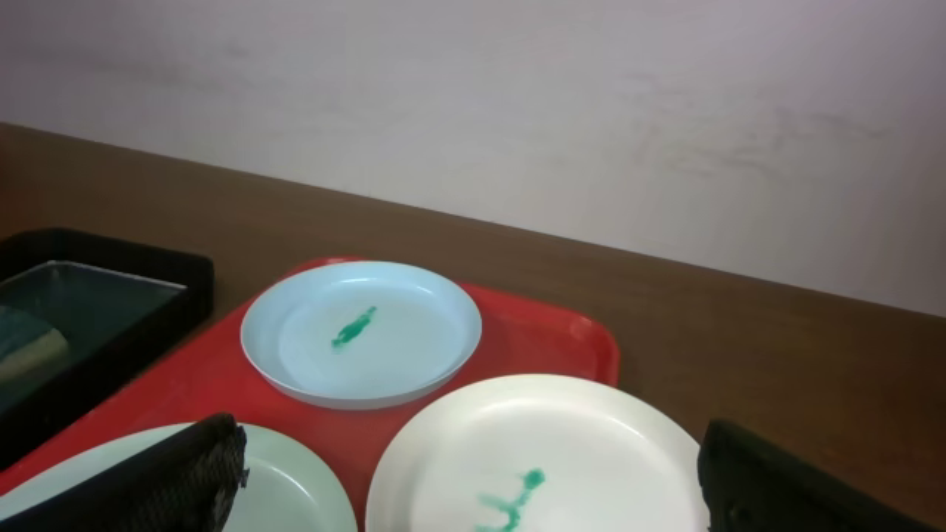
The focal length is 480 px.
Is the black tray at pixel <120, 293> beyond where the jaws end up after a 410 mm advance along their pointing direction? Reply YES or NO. NO
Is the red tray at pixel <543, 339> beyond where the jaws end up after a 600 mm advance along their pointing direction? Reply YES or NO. NO
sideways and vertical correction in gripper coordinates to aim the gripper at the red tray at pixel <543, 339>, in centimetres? 6.4 right / 16.5 down
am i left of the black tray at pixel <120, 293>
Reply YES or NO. NO
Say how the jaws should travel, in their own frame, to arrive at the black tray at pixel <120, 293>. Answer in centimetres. 30.3 left / 12.2 down / 28.9 forward
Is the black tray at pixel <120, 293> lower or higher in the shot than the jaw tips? higher
